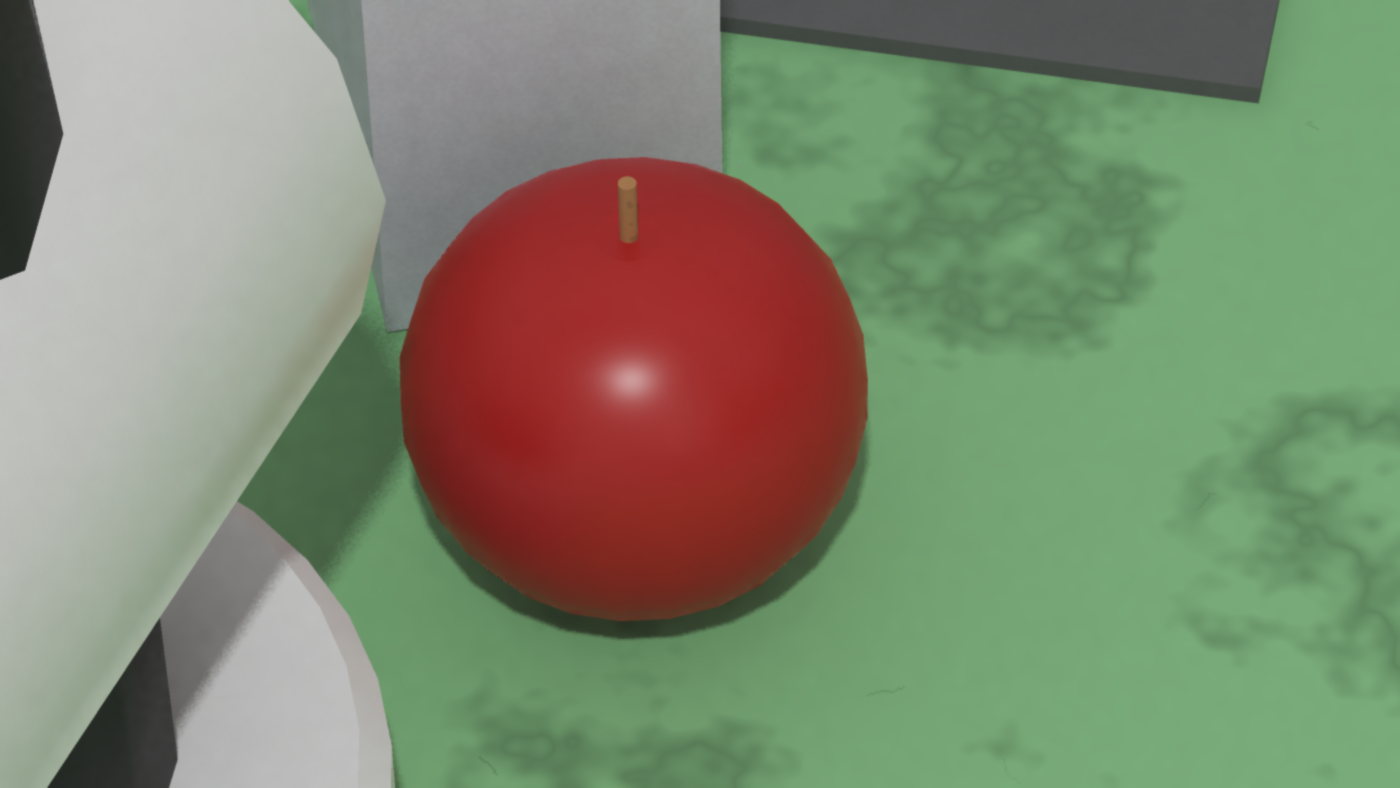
Query: i need the depth for the surface at (204,681)
Result: Around 76.0 cm.
Query: ok so the surface at (3,398) and the surface at (375,266), which one is further away from the camera in this shot
Result: The surface at (375,266).
Query: How far away does the surface at (767,376) sit from the point where this was shot?
Result: Around 77.5 cm.
